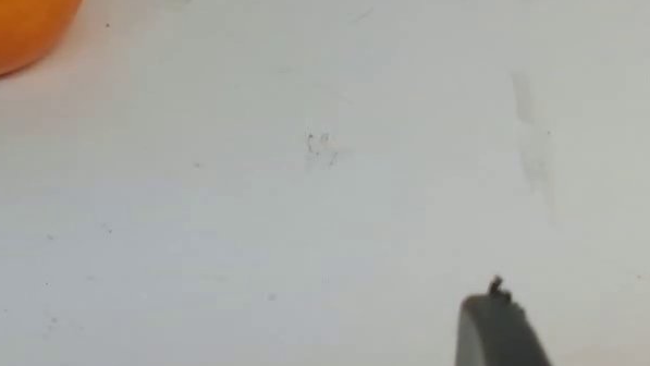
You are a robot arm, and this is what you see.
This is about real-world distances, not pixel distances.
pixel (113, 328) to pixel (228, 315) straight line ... 0.032 meters
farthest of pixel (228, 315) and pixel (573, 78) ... pixel (573, 78)
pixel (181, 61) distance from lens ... 0.355 meters
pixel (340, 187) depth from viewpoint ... 0.306 meters
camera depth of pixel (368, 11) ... 0.366 meters
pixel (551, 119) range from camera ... 0.319 meters
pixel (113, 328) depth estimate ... 0.275 meters
